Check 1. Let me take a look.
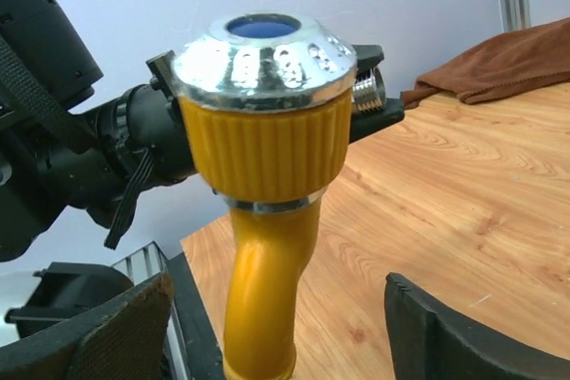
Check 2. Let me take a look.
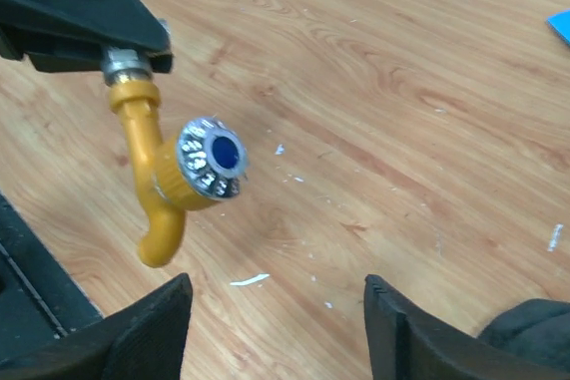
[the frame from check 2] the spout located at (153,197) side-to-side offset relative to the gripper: left by 6.6 cm
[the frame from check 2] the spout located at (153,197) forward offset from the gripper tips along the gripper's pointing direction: 7.0 cm
